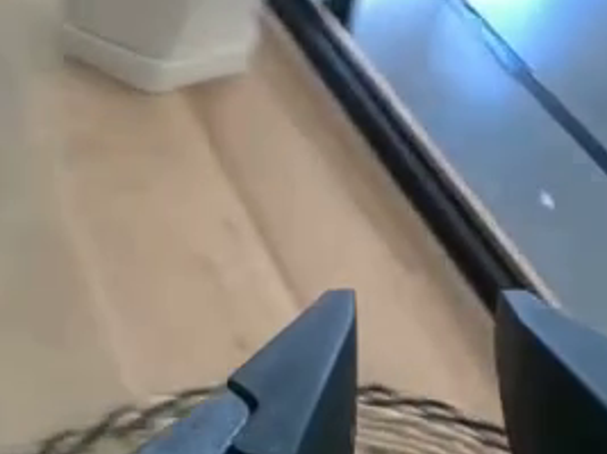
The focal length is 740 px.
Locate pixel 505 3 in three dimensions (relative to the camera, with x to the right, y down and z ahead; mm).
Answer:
(692, -765, 2436)

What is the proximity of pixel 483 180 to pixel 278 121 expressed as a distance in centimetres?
143.7

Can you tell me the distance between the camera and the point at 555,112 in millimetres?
2062

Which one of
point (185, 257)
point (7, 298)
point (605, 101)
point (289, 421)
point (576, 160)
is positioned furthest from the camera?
point (605, 101)

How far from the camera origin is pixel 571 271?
1.658 m

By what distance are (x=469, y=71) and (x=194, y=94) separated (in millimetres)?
1808

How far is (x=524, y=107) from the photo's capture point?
2054 millimetres

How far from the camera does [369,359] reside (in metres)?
0.352

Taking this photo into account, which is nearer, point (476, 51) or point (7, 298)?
point (7, 298)

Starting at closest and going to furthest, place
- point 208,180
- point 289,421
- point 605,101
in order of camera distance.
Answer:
point 289,421 < point 208,180 < point 605,101

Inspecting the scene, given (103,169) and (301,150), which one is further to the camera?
(301,150)

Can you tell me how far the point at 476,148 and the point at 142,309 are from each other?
1649 mm

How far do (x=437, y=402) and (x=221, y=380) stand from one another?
98mm

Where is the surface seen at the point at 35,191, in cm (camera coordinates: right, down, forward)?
(-13.3, -1.8, 38.0)

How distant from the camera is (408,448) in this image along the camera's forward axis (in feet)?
1.052

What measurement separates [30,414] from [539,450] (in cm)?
26.1

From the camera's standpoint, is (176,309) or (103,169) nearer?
(176,309)

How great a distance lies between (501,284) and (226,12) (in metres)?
0.219

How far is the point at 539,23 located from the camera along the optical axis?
2388 mm

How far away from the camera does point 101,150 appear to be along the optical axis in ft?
1.335

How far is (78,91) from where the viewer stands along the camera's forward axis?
0.435m

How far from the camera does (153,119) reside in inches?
16.99

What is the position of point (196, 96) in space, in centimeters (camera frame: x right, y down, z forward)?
(-6.4, -8.0, 45.4)
